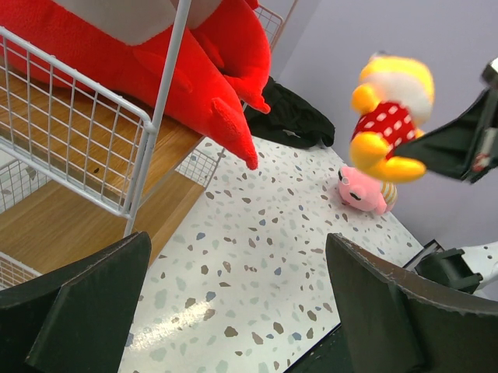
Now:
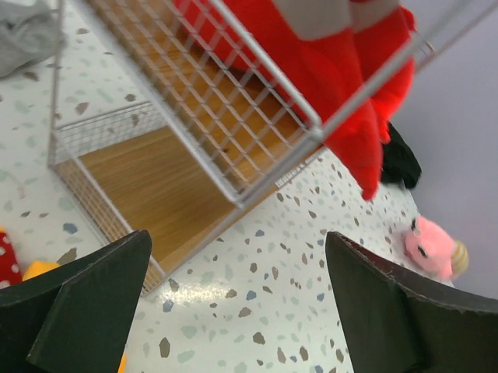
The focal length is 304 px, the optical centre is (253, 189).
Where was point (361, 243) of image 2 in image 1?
[301, 209]
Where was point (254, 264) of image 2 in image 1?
[204, 266]
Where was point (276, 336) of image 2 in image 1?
[247, 323]
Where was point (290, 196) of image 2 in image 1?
[220, 191]
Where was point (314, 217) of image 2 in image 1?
[249, 201]
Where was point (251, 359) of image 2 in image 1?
[229, 353]
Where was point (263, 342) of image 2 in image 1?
[236, 333]
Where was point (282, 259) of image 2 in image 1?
[231, 251]
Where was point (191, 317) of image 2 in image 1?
[156, 339]
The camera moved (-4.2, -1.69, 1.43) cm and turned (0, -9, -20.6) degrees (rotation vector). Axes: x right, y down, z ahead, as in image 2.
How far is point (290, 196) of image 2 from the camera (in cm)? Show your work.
In image 1: (220, 191)
Lens distortion: small
With the camera's turn undone = (220, 191) rotated by (0, 9, 20.6) degrees = (268, 188)
Parallax in x = 268 − 290 = -22 px
Pixels from centre = 268 − 253 = 15 px
Depth = (focal length × move right − pixels from centre × move ahead) ÷ parallax = (304 × (-4.2) − 15 × 1.43) ÷ (-22) = (-1276.8 − 21.45) ÷ (-22) = -1298.25 ÷ (-22) = 59.0 cm
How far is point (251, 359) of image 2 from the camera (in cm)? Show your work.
In image 1: (229, 353)
Lens distortion: small
With the camera's turn undone = (229, 353) rotated by (0, 9, 20.6) degrees = (220, 340)
Parallax in x = 220 − 251 = -31 px
Pixels from centre = 220 − 253 = -33 px
Depth = (focal length × move right − pixels from centre × move ahead) ÷ parallax = (304 × (-4.2) − (-33) × 1.43) ÷ (-31) = (-1276.8 − (-47.19)) ÷ (-31) = -1229.61 ÷ (-31) = 39.7 cm
